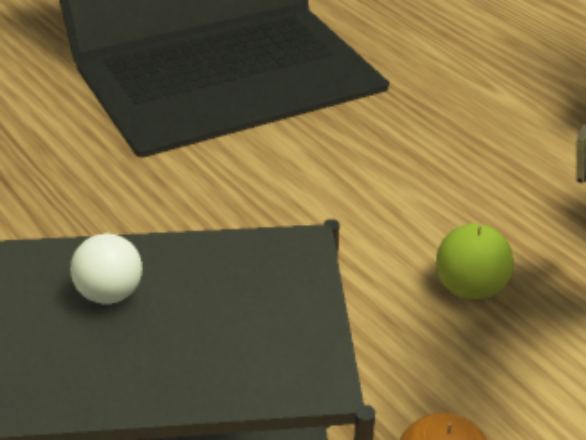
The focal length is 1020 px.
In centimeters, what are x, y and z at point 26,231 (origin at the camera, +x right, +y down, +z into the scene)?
(-26.5, 1.2, 102.0)

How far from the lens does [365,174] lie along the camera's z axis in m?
1.10

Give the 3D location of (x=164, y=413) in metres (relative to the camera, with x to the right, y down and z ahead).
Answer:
(-0.071, 0.108, 0.565)

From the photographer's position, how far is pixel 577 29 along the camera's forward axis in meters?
1.36

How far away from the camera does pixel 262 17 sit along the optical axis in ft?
4.42

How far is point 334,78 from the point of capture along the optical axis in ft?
4.04

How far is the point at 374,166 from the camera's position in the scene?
1.11m

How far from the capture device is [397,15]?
1386 mm

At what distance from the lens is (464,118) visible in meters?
1.19

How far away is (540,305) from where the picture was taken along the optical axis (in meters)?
0.94
